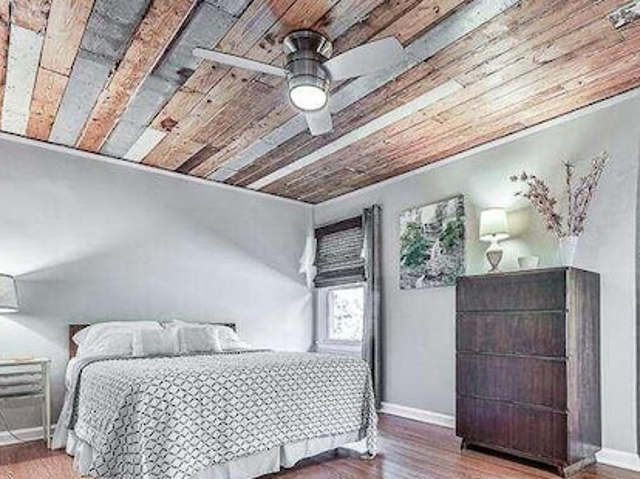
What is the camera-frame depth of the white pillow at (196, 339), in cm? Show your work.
Opposite edges: (176, 339), (219, 339)
True span across the view: about 37.1 cm
Apparent span = 219 - 176 = 43 px
Focal length: about 450 px
Depth = focal length * true span / apparent span = 450 * 37.1 / 43 = 388.3 cm
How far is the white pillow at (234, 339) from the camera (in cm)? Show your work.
Opposite edges: (221, 347), (251, 348)
True span across the view: about 27.8 cm
Apparent span = sqrt((251 - 221)^2 + (348 - 347)^2) = 30 px
Depth = focal length * true span / apparent span = 450 * 27.8 / 30 = 417.0 cm
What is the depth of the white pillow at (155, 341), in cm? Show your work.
Opposite edges: (131, 343), (178, 341)
True span across the view: about 37.7 cm
Apparent span = sqrt((178 - 131)^2 + (343 - 341)^2) = 47 px
Depth = focal length * true span / apparent span = 450 * 37.7 / 47 = 361.0 cm
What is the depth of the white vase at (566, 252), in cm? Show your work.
Opposite edges: (568, 235), (568, 267)
True span across the view: about 22.4 cm
Apparent span = 267 - 235 = 32 px
Depth = focal length * true span / apparent span = 450 * 22.4 / 32 = 315.0 cm
